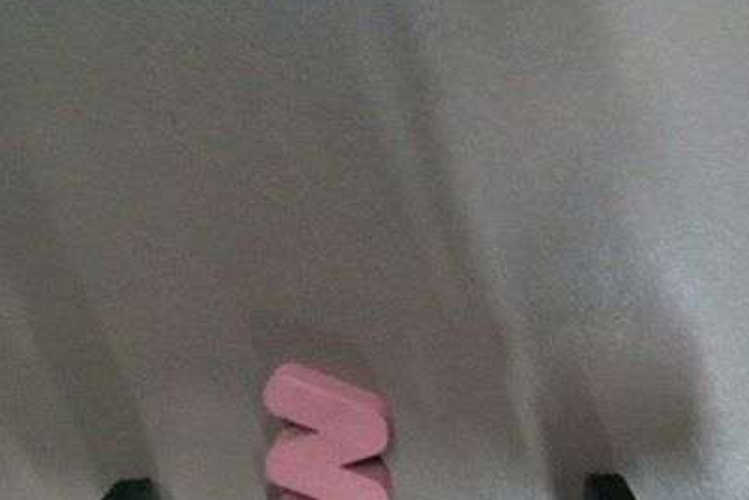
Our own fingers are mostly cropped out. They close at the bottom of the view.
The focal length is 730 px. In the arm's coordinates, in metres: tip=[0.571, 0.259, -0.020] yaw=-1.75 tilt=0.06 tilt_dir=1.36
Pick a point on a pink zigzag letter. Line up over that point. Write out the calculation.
Pink zigzag letter: pixel (338, 489)
Where the gripper would land: (372, 485)
Gap right in the picture: about -0.004 m
Gap up in the picture: about 0.010 m
Picture right, in the arm's axes = (cos(yaw), sin(yaw)) = (cos(-1.75), sin(-1.75)) = (-0.178, -0.984)
Picture up, in the arm's axes = (-sin(yaw), cos(yaw)) = (0.984, -0.178)
Move = gap right * picture right + gap up * picture up = -0.004 * (-0.178, -0.984) + 0.010 * (0.984, -0.178) = (0.011, 0.002) m
Goal = tip + move = (0.571, 0.259) + (0.011, 0.002) = (0.582, 0.261) m
Distance to move = sqrt(0.011^2 + 0.002^2) = 0.011 m
Lined up before moving (within 0.02 m)? 0.011 < 0.02, so yes
